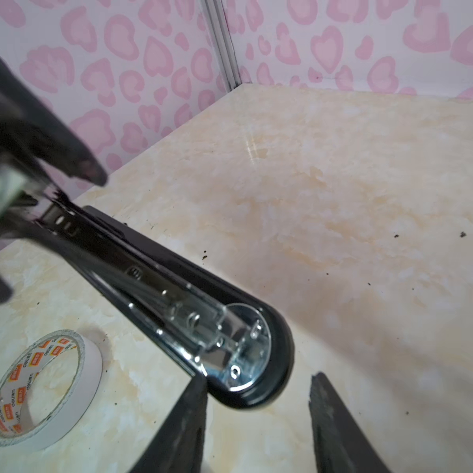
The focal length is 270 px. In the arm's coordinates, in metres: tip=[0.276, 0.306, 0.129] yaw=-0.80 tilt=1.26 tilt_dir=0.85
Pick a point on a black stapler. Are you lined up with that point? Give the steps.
Black stapler: at (168, 295)
Going straight down, the gripper lands at: (254, 388)
Offset right in the picture ≈ -0.027 m
Offset up in the picture ≈ 0.026 m
Picture right, in the arm's axes = (cos(yaw), sin(yaw)) = (cos(-0.80), sin(-0.80)) = (0.697, -0.717)
Picture up, in the arm's axes = (-sin(yaw), cos(yaw)) = (0.717, 0.697)
Move = offset right × picture right + offset up × picture up = -0.027 × (0.697, -0.717) + 0.026 × (0.717, 0.697) = (0.000, 0.037) m
New position = tip + move = (0.276, 0.306) + (0.000, 0.037) = (0.276, 0.343) m
Distance to move = √(0.000² + 0.037²) = 0.037 m
Lined up (within 0.02 m)? 0.037 ≥ 0.02, so no
